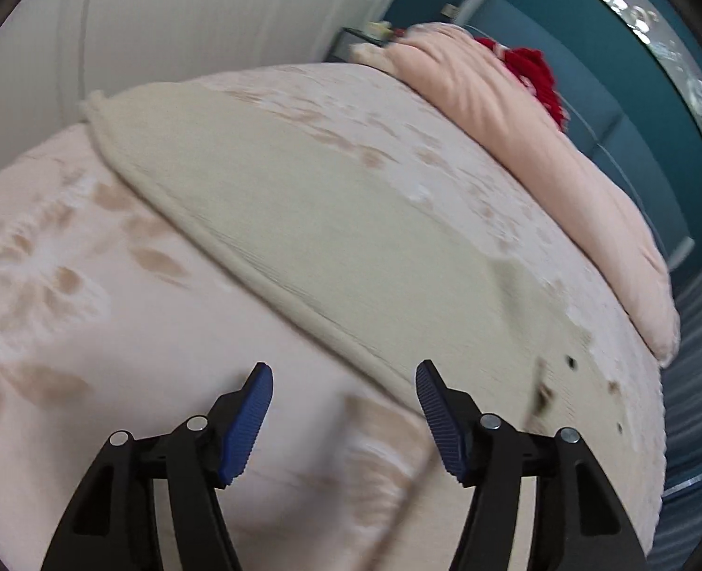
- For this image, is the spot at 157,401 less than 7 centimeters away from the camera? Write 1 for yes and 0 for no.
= 0
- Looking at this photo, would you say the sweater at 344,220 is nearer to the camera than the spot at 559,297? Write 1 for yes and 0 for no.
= 1
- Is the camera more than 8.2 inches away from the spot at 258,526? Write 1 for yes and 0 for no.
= 0
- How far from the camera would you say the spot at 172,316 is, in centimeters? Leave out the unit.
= 11.9
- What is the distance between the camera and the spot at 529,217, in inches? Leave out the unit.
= 17.5
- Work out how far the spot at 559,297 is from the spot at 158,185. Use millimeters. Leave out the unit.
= 476
